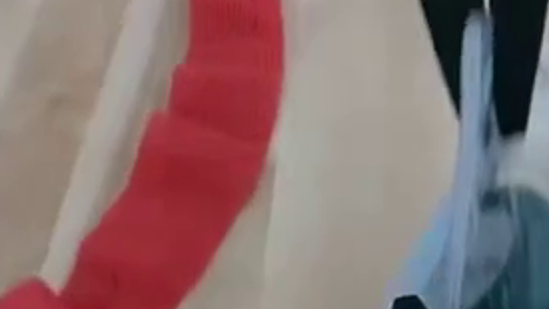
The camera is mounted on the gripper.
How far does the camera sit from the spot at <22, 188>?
11.8 inches
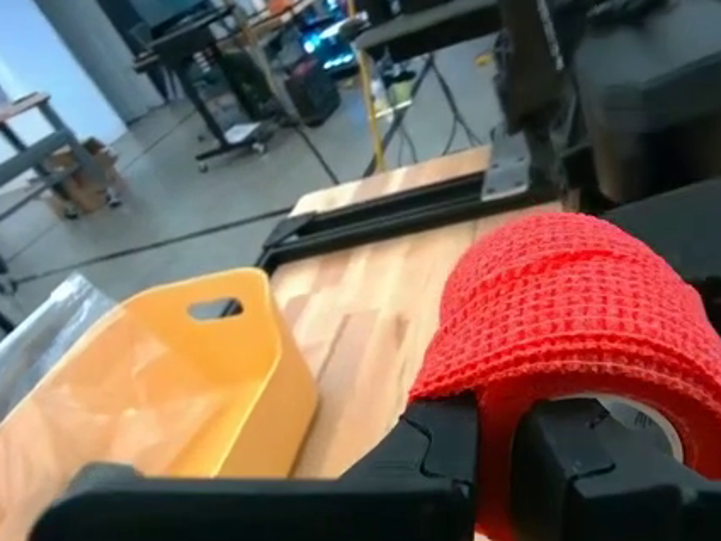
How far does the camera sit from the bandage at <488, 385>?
3.0 inches
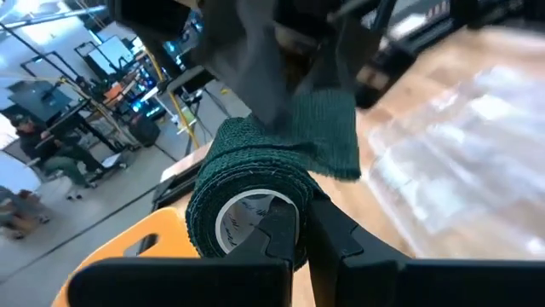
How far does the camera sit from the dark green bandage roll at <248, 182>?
3.9 inches
